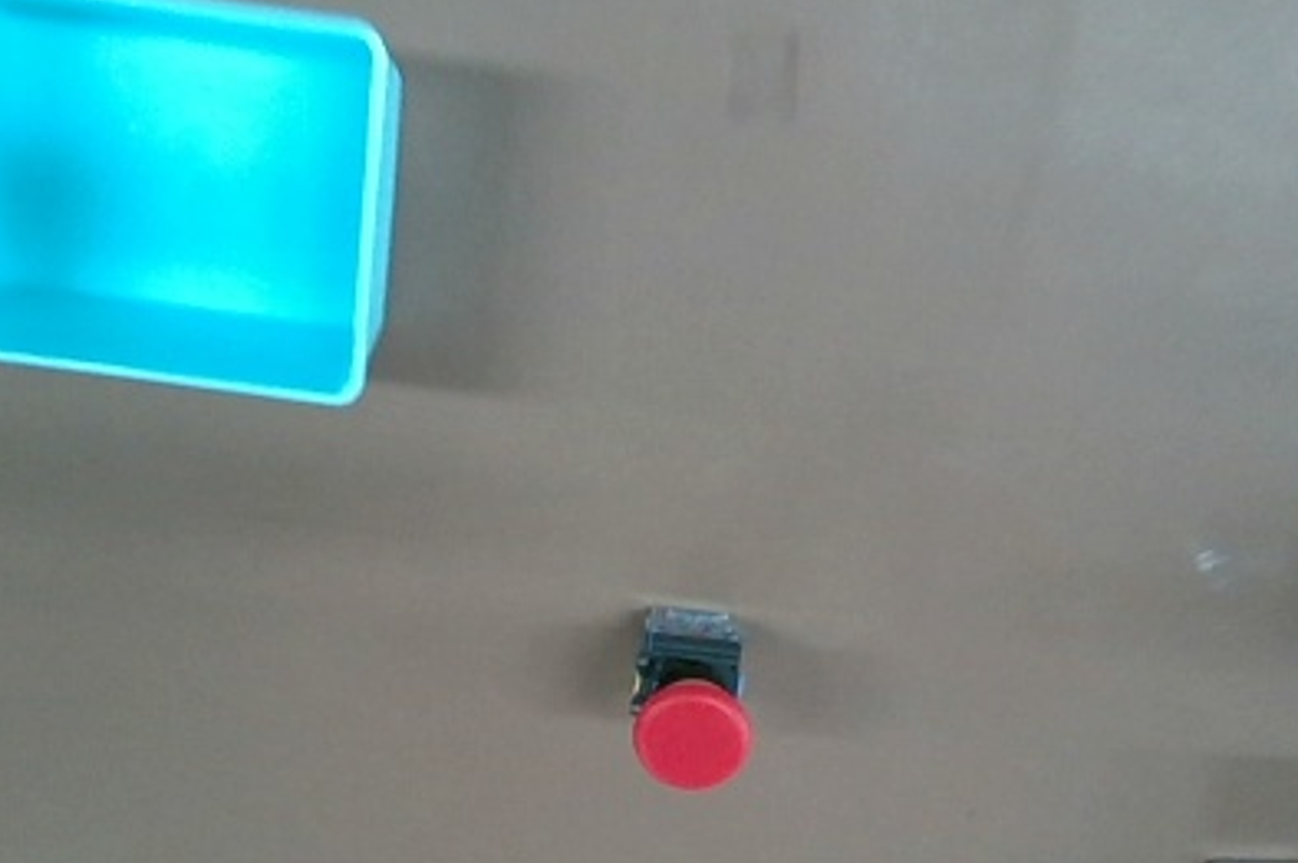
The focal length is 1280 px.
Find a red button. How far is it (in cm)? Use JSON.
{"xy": [693, 736], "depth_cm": 41.8}
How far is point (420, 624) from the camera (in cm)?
48.2
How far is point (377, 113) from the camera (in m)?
0.36
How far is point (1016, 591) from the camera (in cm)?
48.8
